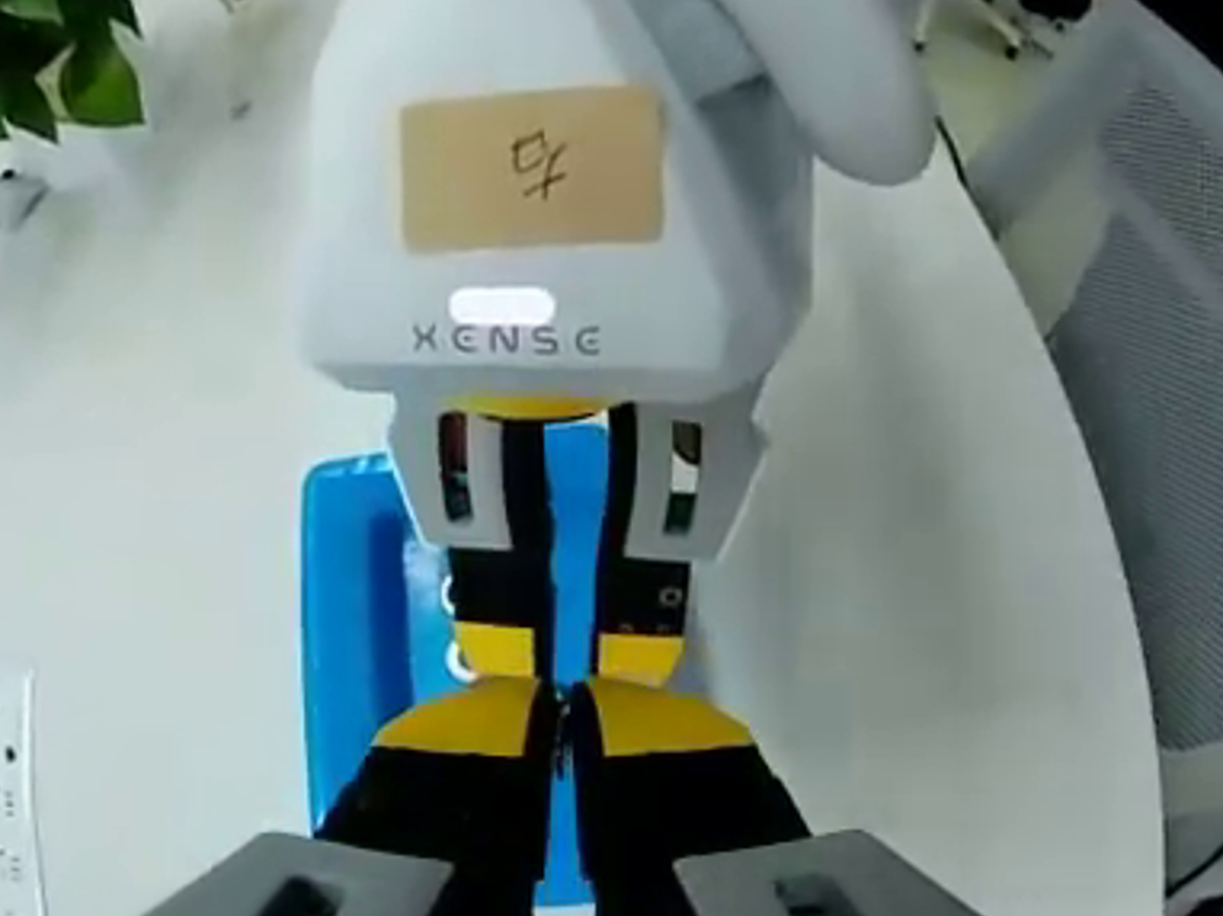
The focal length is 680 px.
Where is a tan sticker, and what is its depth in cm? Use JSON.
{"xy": [561, 164], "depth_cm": 6.2}
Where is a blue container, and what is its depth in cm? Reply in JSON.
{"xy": [376, 626], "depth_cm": 26.2}
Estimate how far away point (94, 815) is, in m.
0.227
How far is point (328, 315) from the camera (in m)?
0.068
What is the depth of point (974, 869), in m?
0.179
